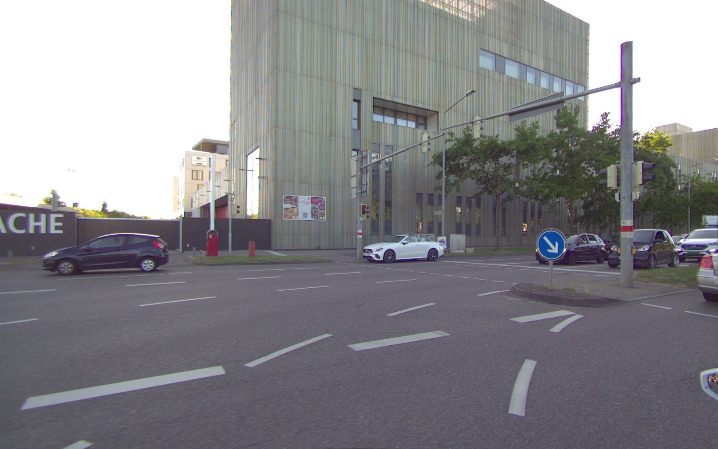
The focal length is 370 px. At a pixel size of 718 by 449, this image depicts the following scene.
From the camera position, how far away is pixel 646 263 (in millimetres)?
14111

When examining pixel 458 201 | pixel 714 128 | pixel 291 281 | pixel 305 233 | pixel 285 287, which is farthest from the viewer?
pixel 714 128

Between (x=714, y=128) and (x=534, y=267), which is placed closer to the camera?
(x=534, y=267)

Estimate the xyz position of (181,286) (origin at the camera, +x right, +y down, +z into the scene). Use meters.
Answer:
(-4.64, 1.45, 9.45)

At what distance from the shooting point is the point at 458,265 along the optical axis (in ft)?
49.9

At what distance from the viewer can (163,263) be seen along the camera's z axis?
14168 millimetres

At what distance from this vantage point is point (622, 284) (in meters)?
9.57

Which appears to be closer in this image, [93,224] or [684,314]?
[684,314]

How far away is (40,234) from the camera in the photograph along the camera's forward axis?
20.1m

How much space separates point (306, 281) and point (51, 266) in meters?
12.7

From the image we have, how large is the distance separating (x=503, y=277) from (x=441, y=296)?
13.4 feet

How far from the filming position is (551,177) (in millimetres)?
33659

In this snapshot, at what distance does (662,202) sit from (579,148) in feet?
40.6

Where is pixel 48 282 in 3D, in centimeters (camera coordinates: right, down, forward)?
(-875, 148, 1028)

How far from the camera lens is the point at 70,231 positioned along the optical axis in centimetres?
2075

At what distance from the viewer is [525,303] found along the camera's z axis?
7359mm

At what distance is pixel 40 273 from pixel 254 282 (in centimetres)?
851

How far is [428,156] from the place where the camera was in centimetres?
3389

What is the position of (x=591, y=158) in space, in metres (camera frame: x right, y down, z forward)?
(19.25, -5.54, 30.87)

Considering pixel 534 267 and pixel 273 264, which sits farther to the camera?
pixel 273 264

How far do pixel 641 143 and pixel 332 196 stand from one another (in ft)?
105

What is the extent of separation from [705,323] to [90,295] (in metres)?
11.7

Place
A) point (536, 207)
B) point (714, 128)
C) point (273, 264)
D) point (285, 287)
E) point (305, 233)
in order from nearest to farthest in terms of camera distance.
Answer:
point (285, 287) → point (273, 264) → point (305, 233) → point (536, 207) → point (714, 128)
